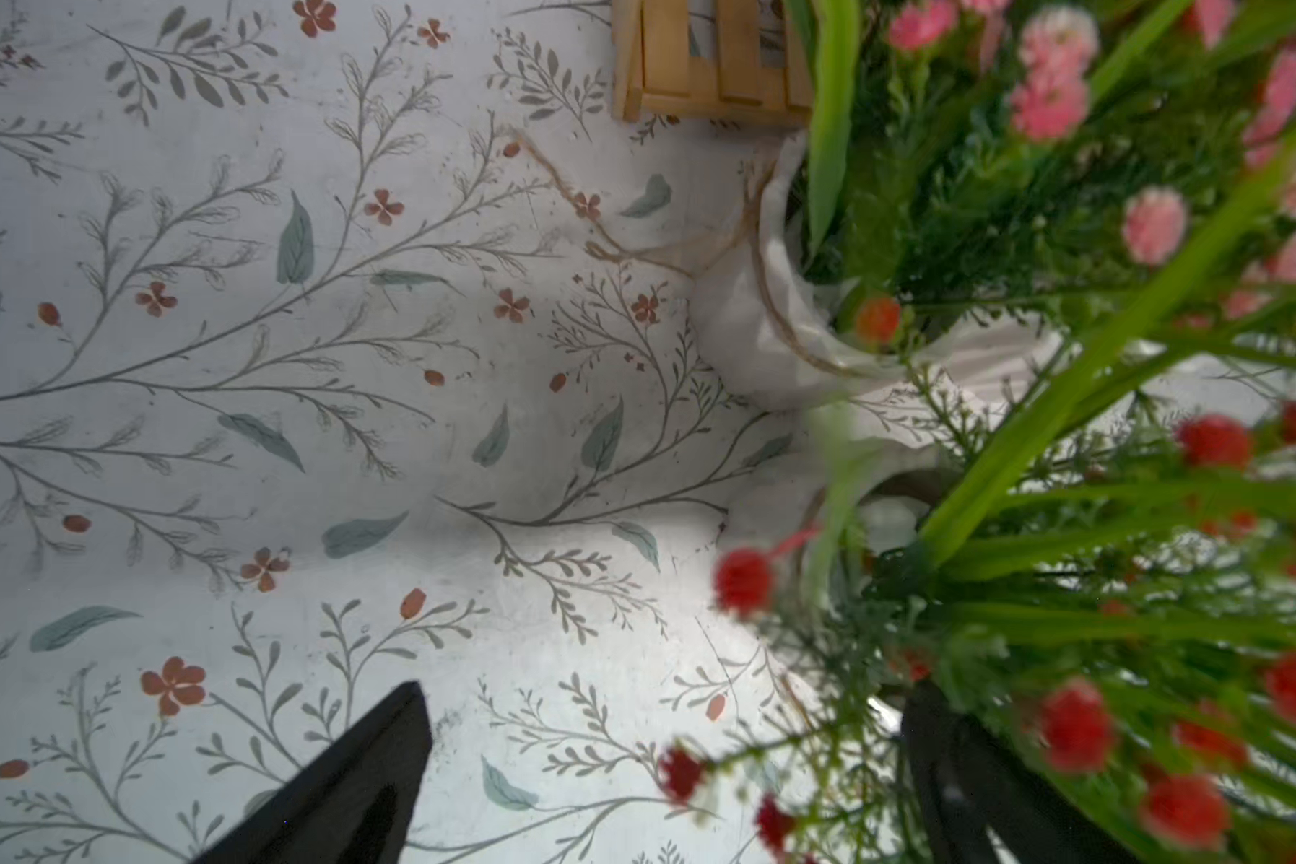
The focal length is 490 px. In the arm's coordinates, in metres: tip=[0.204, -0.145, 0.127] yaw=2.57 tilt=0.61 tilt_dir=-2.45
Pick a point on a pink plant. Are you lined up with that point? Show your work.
Pink plant: at (1157, 209)
Spot straight below the gripper: (606, 585)
Error right in the image ≈ 0.069 m
Error up in the image ≈ 0.080 m
Image right, in the arm's axes = (cos(yaw), sin(yaw)) = (cos(2.57), sin(2.57)) = (-0.841, 0.541)
Image up, in the arm's axes = (-sin(yaw), cos(yaw)) = (-0.541, -0.841)
Move = error right × image right + error up × image up = 0.069 × (-0.841, 0.541) + 0.080 × (-0.541, -0.841) = (-0.101, -0.030) m
New position = tip + move = (0.204, -0.145) + (-0.101, -0.030) = (0.103, -0.175) m
Length of the move = √((-0.101)² + (-0.030)²) = 0.105 m
Lined up (within 0.02 m)? 0.105 ≥ 0.02, so no
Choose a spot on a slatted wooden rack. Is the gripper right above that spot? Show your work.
Slatted wooden rack: at (666, 80)
Spot straight below the gripper: (606, 585)
Error right in the image ≈ 0.021 m
Error up in the image ≈ 0.199 m
Image right, in the arm's axes = (cos(yaw), sin(yaw)) = (cos(2.57), sin(2.57)) = (-0.841, 0.541)
Image up, in the arm's axes = (-sin(yaw), cos(yaw)) = (-0.541, -0.841)
Move = error right × image right + error up × image up = 0.021 × (-0.841, 0.541) + 0.199 × (-0.541, -0.841) = (-0.125, -0.156) m
New position = tip + move = (0.204, -0.145) + (-0.125, -0.156) = (0.079, -0.301) m
Length of the move = √((-0.125)² + (-0.156)²) = 0.200 m
Lined up (within 0.02 m)? 0.200 ≥ 0.02, so no
